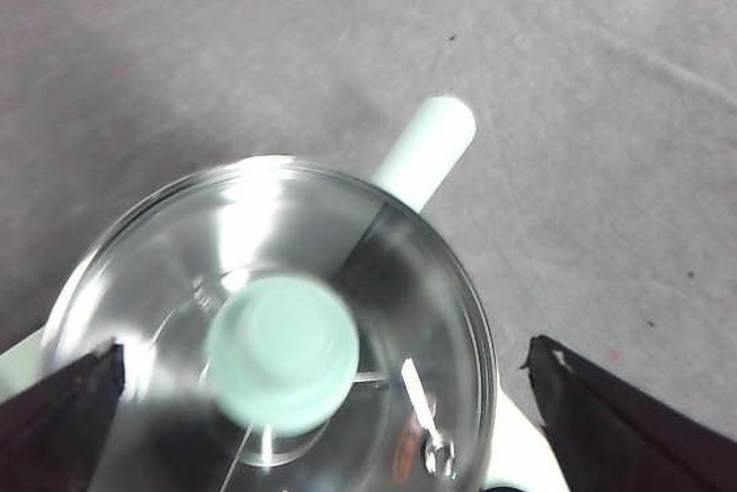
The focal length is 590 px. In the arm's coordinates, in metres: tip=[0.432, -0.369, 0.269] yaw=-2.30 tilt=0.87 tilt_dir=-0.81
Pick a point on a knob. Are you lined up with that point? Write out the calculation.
Knob: pixel (281, 352)
Spot straight below the gripper: (309, 418)
Offset right in the image ≈ -0.011 m
Offset up in the image ≈ 0.015 m
Image right, in the arm's axes = (cos(yaw), sin(yaw)) = (cos(-2.30), sin(-2.30)) = (-0.666, -0.746)
Image up, in the arm's axes = (-sin(yaw), cos(yaw)) = (0.746, -0.666)
Move = offset right * image right + offset up * image up = -0.011 * (-0.666, -0.746) + 0.015 * (0.746, -0.666) = (0.019, -0.002) m
Target = tip + move = (0.432, -0.369) + (0.019, -0.002) = (0.451, -0.371) m
Distance to move = sqrt(0.019^2 + (-0.002)^2) = 0.019 m
Lined up (within 0.02 m)? 0.019 < 0.02, so yes
